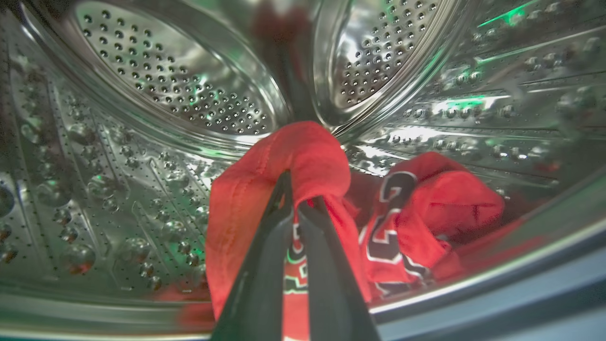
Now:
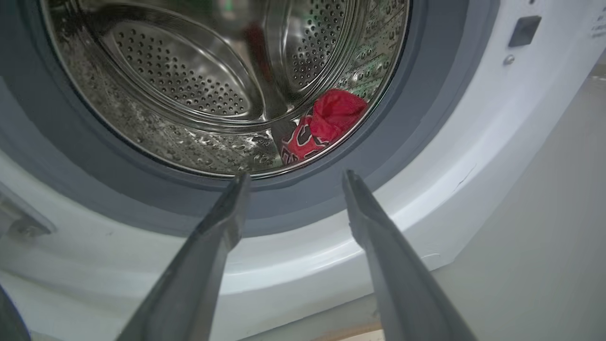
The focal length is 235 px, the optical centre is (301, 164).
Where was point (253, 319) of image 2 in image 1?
out of view
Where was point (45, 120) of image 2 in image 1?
out of view
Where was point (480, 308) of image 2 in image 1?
out of view
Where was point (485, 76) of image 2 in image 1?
out of view
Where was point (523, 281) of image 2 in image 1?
out of view
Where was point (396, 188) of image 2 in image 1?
out of view
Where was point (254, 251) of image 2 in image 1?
out of view
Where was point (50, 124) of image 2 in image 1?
out of view
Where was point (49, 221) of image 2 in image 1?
out of view
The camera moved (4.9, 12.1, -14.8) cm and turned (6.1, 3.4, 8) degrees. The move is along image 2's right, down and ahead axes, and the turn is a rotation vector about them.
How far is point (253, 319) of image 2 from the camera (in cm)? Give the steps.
In image 1: out of view, so can't triangulate
Estimated depth ≈ 37.5 cm
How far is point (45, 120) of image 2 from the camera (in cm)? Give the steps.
In image 1: out of view, so can't triangulate
Estimated depth ≈ 14.1 cm
